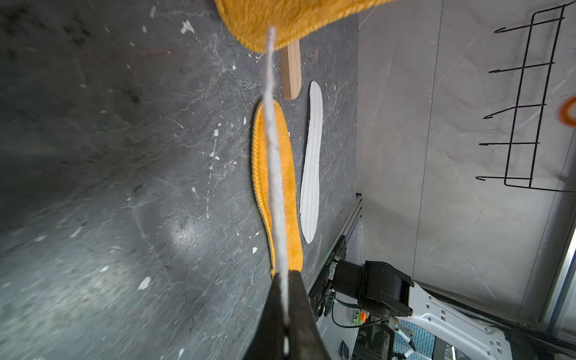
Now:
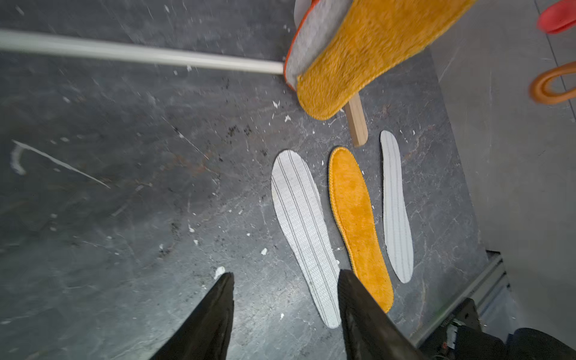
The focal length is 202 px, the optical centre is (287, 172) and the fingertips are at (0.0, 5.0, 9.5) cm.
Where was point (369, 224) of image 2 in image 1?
[291, 198]
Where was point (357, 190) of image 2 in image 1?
[283, 159]
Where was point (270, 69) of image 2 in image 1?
out of view
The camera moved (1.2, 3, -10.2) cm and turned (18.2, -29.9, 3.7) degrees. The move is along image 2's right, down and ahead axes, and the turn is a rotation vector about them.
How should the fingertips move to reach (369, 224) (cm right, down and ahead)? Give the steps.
Match in image 1: (291, 198)
Lens distortion: small
Without the rotation = (291, 198) rotated by (-18.2, 29.9, -3.7) degrees = (422, 277)
Disparity in x = 422 − 369 = 53 px
Pixels from centre = 422 − 287 = 135 px
Depth = (focal length × move right − pixels from centre × move ahead) ÷ disparity = (202 × 1.2 − 135 × (-10.2)) ÷ 53 = (242.4 − (-1377)) ÷ 53 = 1619.4 ÷ 53 = 30.6 cm
Right of the camera ≈ 12.5 cm
Down from the camera ≈ 7.4 cm
From the fingertips = (right, down, depth) − fingertips = (12.5, 7.4, 30.6) − (0.0, 5.0, 9.5) = (12.5, 2.4, 21.1) cm
Between the fingers? no
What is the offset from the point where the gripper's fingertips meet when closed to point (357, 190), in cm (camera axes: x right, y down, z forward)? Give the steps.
Match in image 1: (283, 159)
Lens distortion: small
Without the rotation = (283, 159) rotated by (-18.2, 29.9, -3.7) degrees = (402, 225)
Disparity in x = 402 − 357 = 45 px
Pixels from centre = 402 − 287 = 115 px
Depth = (focal length × move right − pixels from centre × move ahead) ÷ disparity = (202 × 1.2 − 115 × (-10.2)) ÷ 45 = (242.4 − (-1173)) ÷ 45 = 1415.4 ÷ 45 = 31.5 cm
Right of the camera = (x − centre x) × depth ÷ focal length = (357 − 287) × 31.5 ÷ 202 = 10.9 cm
Down from the camera = (y − centre y) × depth ÷ focal length = (190 − 172) × 31.5 ÷ 202 = 2.8 cm
From the fingertips = (right, down, depth) − fingertips = (10.9, 2.8, 31.5) − (0.0, 5.0, 9.5) = (10.9, -2.2, 22.0) cm
Between the fingers? no
